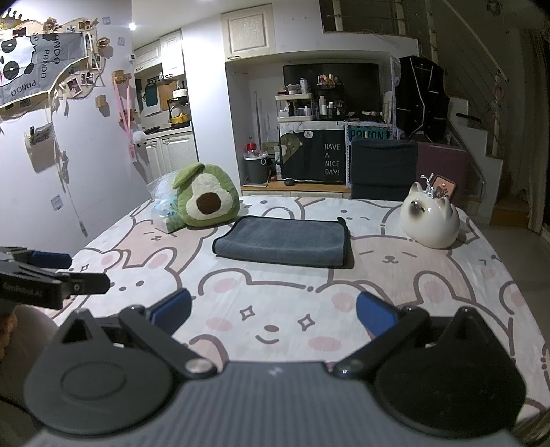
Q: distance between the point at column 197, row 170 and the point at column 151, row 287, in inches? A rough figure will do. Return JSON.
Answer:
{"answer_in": 14}
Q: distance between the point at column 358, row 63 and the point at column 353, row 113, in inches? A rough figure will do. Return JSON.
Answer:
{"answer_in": 21}
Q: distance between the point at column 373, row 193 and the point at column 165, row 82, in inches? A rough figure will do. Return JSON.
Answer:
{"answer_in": 97}
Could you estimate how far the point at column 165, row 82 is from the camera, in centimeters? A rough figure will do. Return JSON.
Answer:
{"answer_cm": 228}
